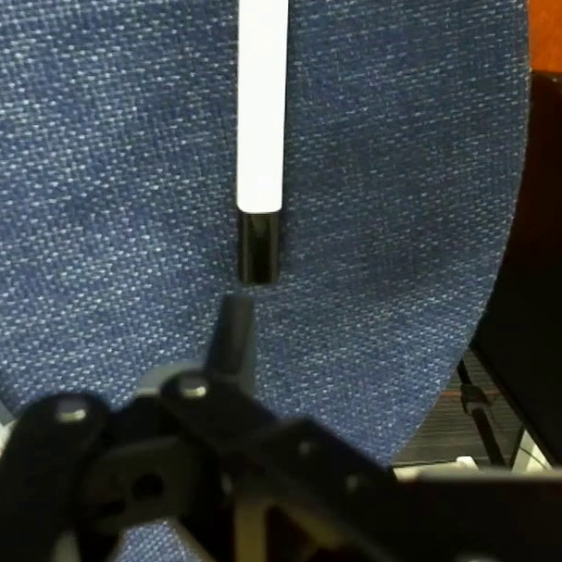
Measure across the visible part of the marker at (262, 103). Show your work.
Actual size ≈ 1.9 cm
Endpoints: (237, 103), (286, 104)
Size in the image = √((286 − 237)² + (104 − 103)²) = 49 px
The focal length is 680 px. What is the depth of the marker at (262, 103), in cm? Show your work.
Depth = focal length × actual size ÷ size in the image = 680 × 1.9 ÷ 49 = 26.4 cm
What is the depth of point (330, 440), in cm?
9.5
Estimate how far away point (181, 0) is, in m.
0.25
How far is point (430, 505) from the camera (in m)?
0.08
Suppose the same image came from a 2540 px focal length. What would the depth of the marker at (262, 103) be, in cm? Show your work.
Depth = focal length × actual size ÷ size in the image = 2540 × 1.9 ÷ 49 = 98.5 cm
